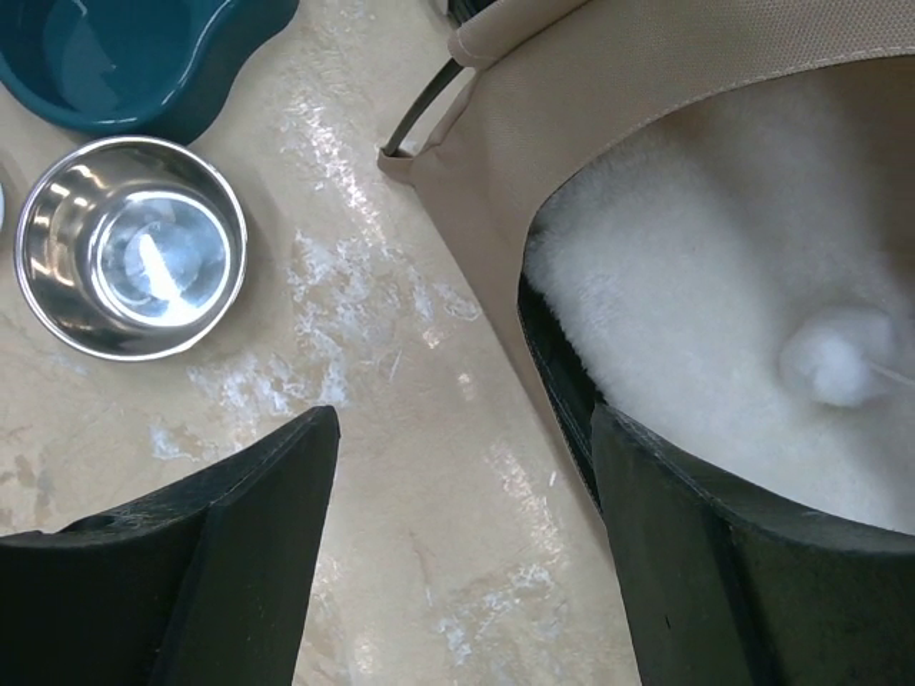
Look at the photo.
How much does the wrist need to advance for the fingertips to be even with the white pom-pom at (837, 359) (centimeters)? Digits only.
4.4
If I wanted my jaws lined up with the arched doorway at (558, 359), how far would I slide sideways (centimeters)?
right: 5.1
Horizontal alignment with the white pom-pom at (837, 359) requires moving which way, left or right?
right
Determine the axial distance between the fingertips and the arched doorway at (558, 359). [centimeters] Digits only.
11.6
